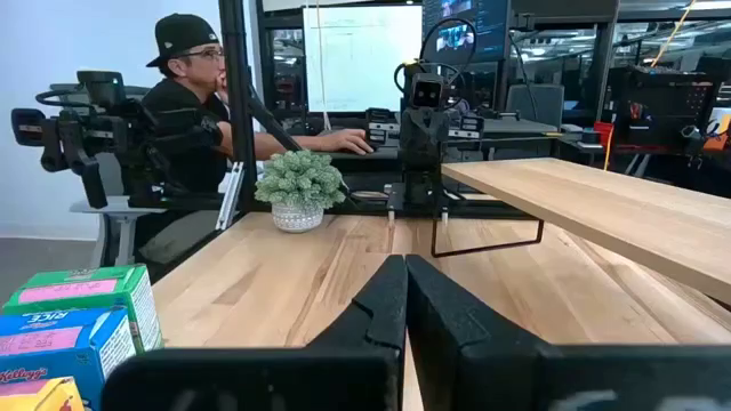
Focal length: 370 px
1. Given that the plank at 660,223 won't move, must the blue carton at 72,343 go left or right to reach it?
right
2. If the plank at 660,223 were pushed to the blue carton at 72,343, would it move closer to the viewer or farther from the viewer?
closer
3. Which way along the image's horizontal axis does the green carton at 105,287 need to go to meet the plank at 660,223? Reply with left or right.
right
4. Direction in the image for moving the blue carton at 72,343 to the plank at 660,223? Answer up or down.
up
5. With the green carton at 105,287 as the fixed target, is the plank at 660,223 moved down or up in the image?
down
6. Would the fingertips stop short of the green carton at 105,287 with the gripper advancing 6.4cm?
yep
